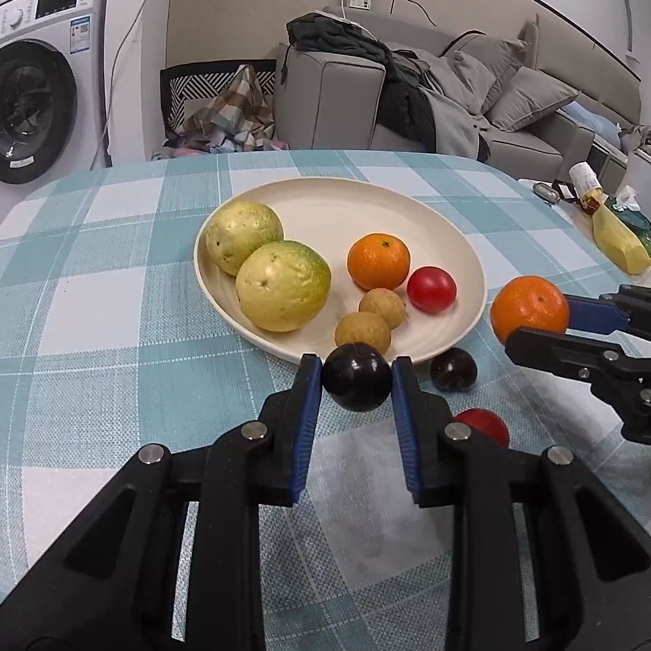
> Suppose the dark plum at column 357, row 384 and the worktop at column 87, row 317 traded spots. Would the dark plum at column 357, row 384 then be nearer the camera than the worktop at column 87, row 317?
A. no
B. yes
A.
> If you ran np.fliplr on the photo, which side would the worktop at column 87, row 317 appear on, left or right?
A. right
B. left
A.
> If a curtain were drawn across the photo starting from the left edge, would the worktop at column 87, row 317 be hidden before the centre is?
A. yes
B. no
A.
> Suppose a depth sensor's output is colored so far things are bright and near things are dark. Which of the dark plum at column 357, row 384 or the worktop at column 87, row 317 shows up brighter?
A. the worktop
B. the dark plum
A.
